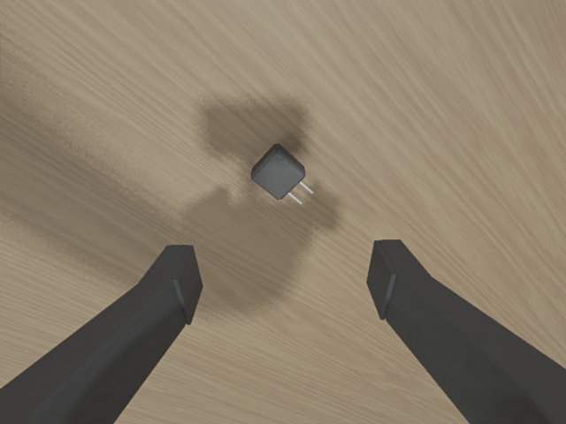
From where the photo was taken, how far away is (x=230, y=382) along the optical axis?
1.259ft

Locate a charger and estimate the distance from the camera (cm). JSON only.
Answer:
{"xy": [279, 173], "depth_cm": 19.2}

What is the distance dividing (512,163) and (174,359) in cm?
42.3

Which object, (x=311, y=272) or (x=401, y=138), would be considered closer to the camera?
(x=401, y=138)

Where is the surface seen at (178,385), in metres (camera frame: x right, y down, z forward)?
(-0.152, 0.252, 0.384)

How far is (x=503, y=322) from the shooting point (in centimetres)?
32.3

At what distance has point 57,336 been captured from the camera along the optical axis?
12.48 inches

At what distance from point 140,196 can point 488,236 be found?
1.041 feet

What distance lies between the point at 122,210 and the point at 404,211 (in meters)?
0.245

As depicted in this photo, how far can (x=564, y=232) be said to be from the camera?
0.823ft

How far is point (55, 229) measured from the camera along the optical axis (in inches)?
9.29

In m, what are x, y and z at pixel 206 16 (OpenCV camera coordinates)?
(-0.046, -0.117, 0.158)

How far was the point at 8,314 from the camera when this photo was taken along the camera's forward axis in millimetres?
295

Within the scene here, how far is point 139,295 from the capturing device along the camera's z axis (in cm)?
7.0

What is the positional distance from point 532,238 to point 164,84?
0.346 meters

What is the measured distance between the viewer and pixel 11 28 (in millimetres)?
159

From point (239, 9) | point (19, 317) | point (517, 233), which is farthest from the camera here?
point (19, 317)

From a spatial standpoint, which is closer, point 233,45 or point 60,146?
point 233,45
